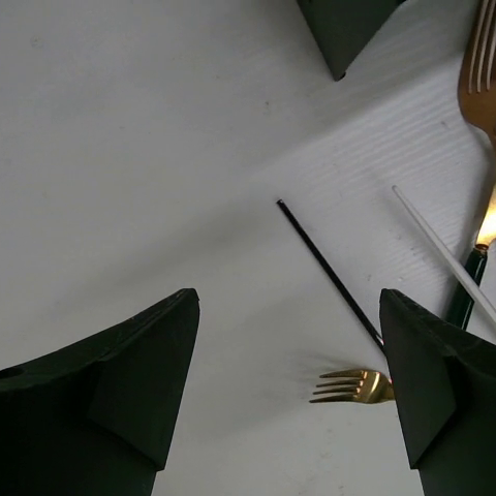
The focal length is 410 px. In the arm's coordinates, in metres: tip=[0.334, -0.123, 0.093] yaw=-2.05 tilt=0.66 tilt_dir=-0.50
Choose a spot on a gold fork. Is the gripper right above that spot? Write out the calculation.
Gold fork: at (368, 386)
Going straight down, the gripper lands at: (289, 249)
Offset right in the picture ≈ 0.047 m
Offset up in the picture ≈ -0.089 m
Picture right, in the arm's axes = (cos(yaw), sin(yaw)) = (cos(-2.05), sin(-2.05)) = (-0.461, -0.887)
Picture up, in the arm's axes = (-sin(yaw), cos(yaw)) = (0.887, -0.461)
Move = offset right × picture right + offset up × picture up = 0.047 × (-0.461, -0.887) + (-0.089) × (0.887, -0.461) = (-0.101, -0.001) m
Goal = tip + move = (0.334, -0.123) + (-0.101, -0.001) = (0.233, -0.124) m
Length of the move = √((-0.101)² + (-0.001)²) = 0.101 m
Lined up (within 0.02 m)? 0.101 ≥ 0.02, so no
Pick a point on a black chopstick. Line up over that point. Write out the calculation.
Black chopstick: at (283, 207)
Going straight down, the gripper lands at: (289, 249)
Offset right in the picture ≈ -0.003 m
Offset up in the picture ≈ 0.025 m
Picture right, in the arm's axes = (cos(yaw), sin(yaw)) = (cos(-2.05), sin(-2.05)) = (-0.461, -0.887)
Picture up, in the arm's axes = (-sin(yaw), cos(yaw)) = (0.887, -0.461)
Move = offset right × picture right + offset up × picture up = -0.003 × (-0.461, -0.887) + 0.025 × (0.887, -0.461) = (0.024, -0.009) m
Goal = tip + move = (0.334, -0.123) + (0.024, -0.009) = (0.358, -0.132) m
Length of the move = √(0.024² + (-0.009)²) = 0.026 m
Lined up before moving (within 0.02 m)? 0.026 ≥ 0.02, so no
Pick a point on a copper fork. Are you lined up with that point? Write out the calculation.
Copper fork: at (478, 87)
Going straight down, the gripper lands at: (289, 249)
Offset right in the picture ≈ 0.097 m
Offset up in the picture ≈ 0.084 m
Picture right, in the arm's axes = (cos(yaw), sin(yaw)) = (cos(-2.05), sin(-2.05)) = (-0.461, -0.887)
Picture up, in the arm's axes = (-sin(yaw), cos(yaw)) = (0.887, -0.461)
Move = offset right × picture right + offset up × picture up = 0.097 × (-0.461, -0.887) + 0.084 × (0.887, -0.461) = (0.030, -0.125) m
Goal = tip + move = (0.334, -0.123) + (0.030, -0.125) = (0.364, -0.248) m
Length of the move = √(0.030² + (-0.125)²) = 0.129 m
Lined up (within 0.02 m)? 0.129 ≥ 0.02, so no
